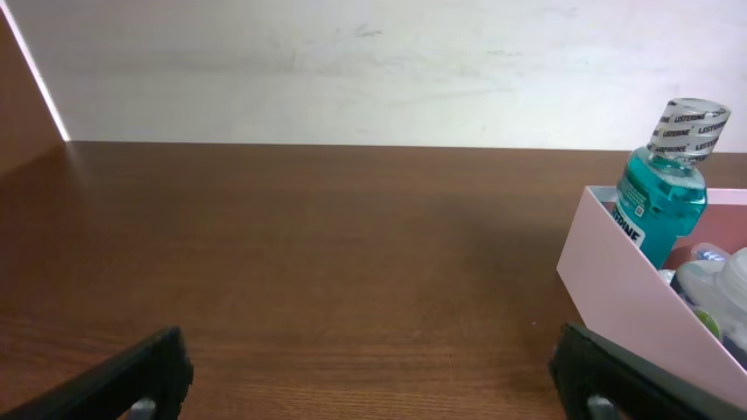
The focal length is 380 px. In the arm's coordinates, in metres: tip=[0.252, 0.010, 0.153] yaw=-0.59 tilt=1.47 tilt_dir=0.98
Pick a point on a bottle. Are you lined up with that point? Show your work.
Bottle: at (662, 197)
Going straight down, the gripper lands: below the image
Offset right in the image ≈ 0.184 m
Offset up in the image ≈ 0.145 m
Image right, in the arm's axes = (cos(yaw), sin(yaw)) = (cos(-0.59), sin(-0.59)) = (0.831, -0.556)
Image up, in the arm's axes = (-sin(yaw), cos(yaw)) = (0.556, 0.831)
Move = offset right · image right + offset up · image up = 0.184 · (0.831, -0.556) + 0.145 · (0.556, 0.831) = (0.234, 0.018) m
Target = tip + move = (0.252, 0.010) + (0.234, 0.018) = (0.486, 0.028) m
Distance to move = √(0.234² + 0.018²) = 0.235 m
Lined up (within 0.02 m)? 0.235 ≥ 0.02, so no
